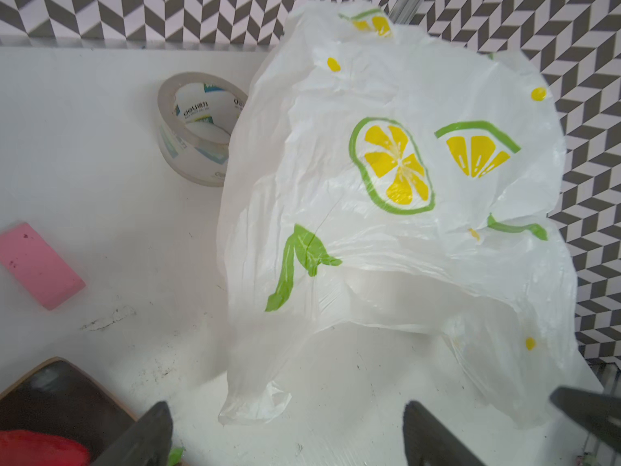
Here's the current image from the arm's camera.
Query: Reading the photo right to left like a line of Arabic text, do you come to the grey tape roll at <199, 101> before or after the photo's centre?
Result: after
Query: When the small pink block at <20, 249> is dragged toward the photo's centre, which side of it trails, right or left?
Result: left
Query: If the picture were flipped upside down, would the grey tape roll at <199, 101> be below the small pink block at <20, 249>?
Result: yes
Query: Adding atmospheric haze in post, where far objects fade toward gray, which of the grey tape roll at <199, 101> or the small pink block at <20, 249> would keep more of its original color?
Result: the small pink block
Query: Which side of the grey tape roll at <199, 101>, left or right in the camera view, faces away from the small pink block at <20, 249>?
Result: right
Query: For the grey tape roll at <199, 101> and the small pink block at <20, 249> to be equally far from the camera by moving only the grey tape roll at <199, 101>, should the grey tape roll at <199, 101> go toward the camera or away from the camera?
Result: toward the camera
